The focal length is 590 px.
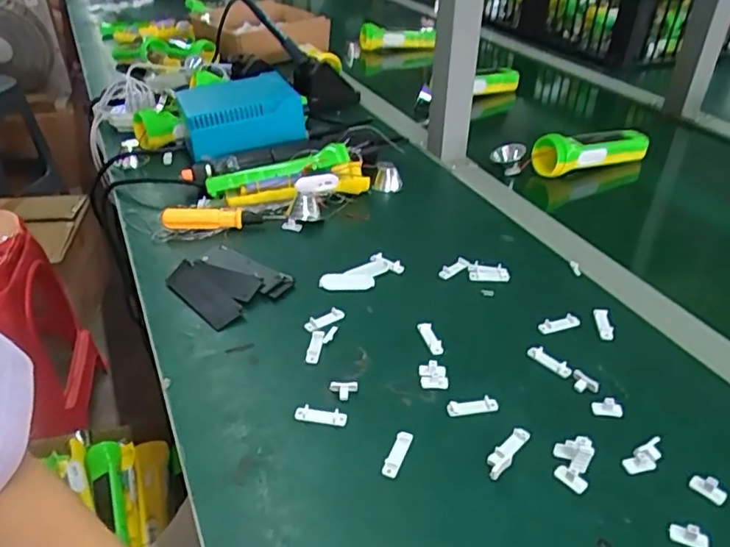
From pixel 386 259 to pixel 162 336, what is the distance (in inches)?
8.85

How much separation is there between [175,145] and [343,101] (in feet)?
0.944

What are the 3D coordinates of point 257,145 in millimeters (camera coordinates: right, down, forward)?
(-138, -164, 752)

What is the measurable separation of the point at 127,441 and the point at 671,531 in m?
0.769

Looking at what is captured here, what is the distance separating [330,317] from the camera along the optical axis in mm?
519

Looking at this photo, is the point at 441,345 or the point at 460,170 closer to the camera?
the point at 441,345

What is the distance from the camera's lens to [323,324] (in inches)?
20.25

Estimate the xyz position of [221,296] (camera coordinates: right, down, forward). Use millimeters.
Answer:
(-129, 21, 532)

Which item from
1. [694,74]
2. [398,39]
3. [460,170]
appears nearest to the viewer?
[460,170]

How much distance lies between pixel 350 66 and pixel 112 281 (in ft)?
3.334

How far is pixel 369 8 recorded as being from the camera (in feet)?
5.868

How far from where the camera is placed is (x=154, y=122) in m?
0.802

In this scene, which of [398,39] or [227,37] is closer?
[227,37]

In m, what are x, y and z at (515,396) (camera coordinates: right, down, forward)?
(0.114, 0.093, 0.446)

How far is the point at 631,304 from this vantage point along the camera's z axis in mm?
556

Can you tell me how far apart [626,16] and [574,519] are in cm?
126.1

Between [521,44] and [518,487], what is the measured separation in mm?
1429

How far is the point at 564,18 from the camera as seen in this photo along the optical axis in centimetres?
158.6

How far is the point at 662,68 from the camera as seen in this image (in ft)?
4.408

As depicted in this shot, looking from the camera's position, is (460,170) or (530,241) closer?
(530,241)

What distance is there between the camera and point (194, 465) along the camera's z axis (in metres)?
0.396

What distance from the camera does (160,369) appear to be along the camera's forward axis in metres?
0.467

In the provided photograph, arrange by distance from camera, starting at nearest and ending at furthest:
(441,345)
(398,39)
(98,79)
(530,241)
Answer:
(441,345) → (530,241) → (98,79) → (398,39)
